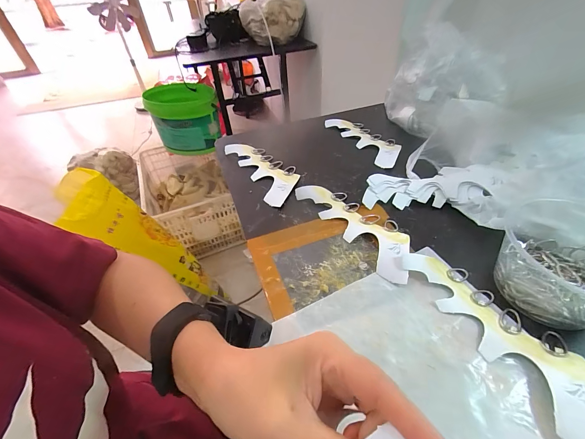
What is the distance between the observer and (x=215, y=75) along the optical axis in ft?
4.52

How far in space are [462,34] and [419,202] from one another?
33.9 centimetres

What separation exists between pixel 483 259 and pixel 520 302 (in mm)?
72

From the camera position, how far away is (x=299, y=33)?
1.34 metres

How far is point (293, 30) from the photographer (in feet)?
4.44

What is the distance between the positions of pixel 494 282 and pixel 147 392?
0.44 meters

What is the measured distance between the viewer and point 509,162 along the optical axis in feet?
1.45

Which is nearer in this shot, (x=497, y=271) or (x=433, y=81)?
(x=497, y=271)

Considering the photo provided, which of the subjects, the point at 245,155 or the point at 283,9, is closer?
the point at 245,155

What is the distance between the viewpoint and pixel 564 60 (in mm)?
591

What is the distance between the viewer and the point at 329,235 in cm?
41.6

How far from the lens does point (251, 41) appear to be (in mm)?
1337

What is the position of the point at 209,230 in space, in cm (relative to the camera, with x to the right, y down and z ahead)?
(-38.8, 5.2, 127.6)

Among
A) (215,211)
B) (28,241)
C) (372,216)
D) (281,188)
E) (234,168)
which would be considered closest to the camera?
(28,241)

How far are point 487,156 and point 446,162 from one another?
6.3cm

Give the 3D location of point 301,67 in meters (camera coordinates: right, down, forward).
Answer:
(0.044, -0.745, 1.350)

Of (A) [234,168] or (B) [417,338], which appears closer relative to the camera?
(B) [417,338]

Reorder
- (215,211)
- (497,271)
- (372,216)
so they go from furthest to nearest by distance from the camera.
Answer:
1. (215,211)
2. (372,216)
3. (497,271)

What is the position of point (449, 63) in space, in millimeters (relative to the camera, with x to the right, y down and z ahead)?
(289, -287, 509)

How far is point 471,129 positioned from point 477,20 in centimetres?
23.4

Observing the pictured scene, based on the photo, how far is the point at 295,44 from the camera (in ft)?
4.25

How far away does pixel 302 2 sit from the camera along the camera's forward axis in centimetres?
117.8

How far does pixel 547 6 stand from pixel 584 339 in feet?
1.90
